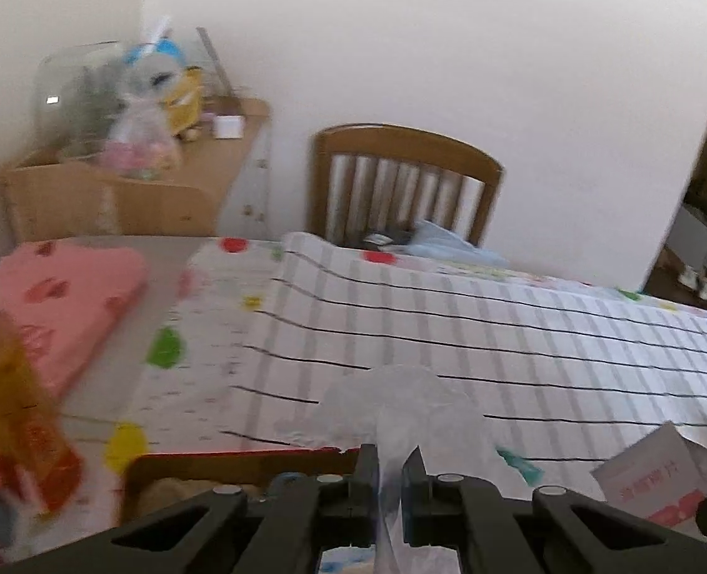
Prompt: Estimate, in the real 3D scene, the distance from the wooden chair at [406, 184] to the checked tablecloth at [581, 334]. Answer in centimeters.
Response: Roughly 73.4 cm.

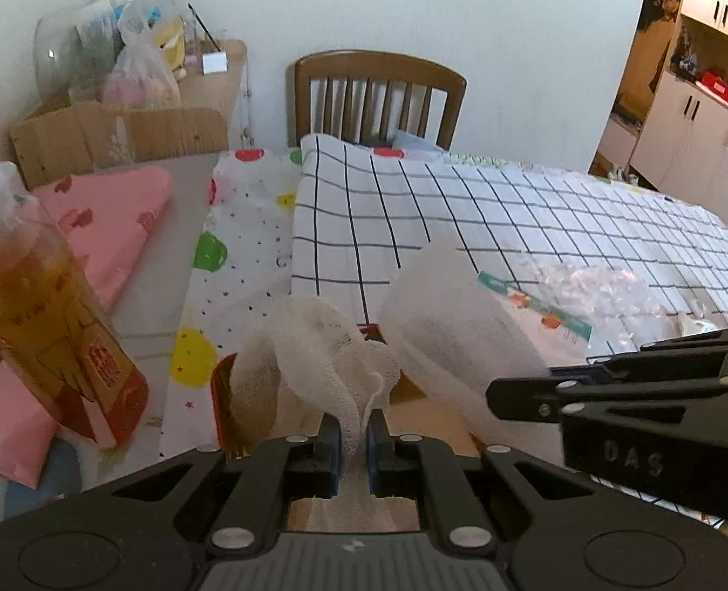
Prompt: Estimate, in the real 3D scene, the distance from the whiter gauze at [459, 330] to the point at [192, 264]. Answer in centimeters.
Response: Roughly 26.7 cm.

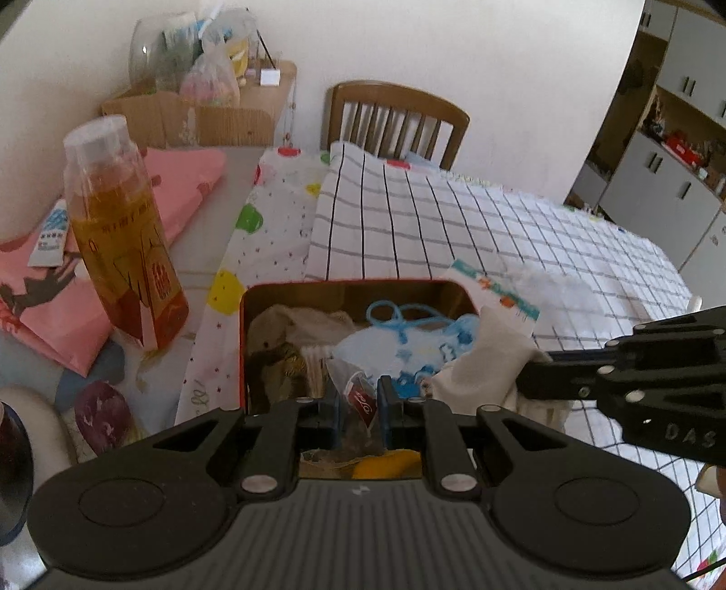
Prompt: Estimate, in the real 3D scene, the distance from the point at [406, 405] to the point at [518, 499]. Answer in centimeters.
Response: Roughly 5.4 cm.

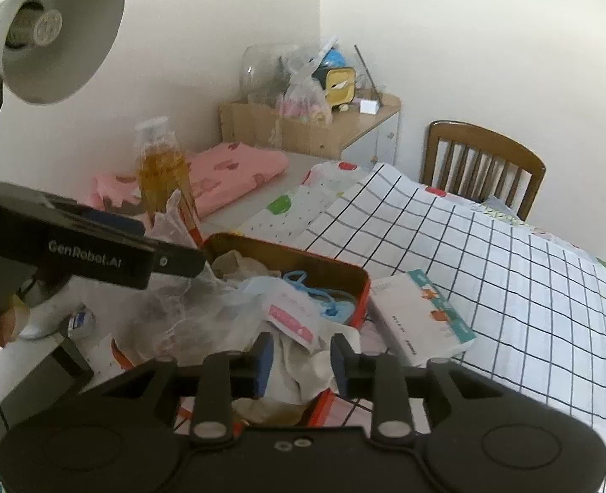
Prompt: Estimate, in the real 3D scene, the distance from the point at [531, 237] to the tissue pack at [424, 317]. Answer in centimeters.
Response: Roughly 33.4 cm.

